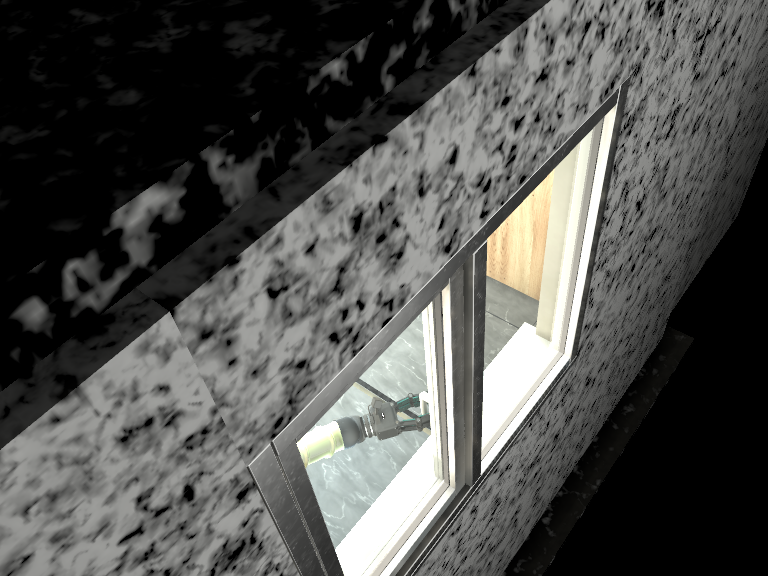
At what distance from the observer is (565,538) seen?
10.325 ft

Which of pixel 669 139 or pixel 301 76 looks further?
pixel 669 139

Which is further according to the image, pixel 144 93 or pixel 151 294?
pixel 144 93

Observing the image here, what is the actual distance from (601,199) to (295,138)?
1.157 meters

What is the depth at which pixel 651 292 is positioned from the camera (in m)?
2.973

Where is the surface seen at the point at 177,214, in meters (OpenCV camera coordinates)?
(-0.230, -0.082, 0.781)

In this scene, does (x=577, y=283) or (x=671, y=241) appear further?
(x=671, y=241)

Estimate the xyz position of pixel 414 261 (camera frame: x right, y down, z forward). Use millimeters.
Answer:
(50, -43, 1145)

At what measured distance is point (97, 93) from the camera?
869 mm

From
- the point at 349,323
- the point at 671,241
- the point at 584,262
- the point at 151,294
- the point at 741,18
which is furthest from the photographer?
the point at 671,241

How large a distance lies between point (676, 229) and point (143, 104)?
8.020ft

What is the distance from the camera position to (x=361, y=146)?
91.4cm

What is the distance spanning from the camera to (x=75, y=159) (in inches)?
30.70

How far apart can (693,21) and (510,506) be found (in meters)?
1.717

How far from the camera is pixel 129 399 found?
76.0 centimetres

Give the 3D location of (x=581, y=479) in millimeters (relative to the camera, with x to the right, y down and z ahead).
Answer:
(935, 907, 3326)

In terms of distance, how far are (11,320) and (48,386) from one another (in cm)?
7.5

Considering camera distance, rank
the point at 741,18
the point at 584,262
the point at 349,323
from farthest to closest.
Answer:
the point at 741,18 → the point at 584,262 → the point at 349,323

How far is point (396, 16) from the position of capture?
0.933m

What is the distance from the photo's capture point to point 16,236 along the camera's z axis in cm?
70.1

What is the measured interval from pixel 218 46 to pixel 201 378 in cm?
43.2

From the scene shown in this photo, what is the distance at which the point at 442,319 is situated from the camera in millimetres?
1442

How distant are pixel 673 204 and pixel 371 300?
6.046ft
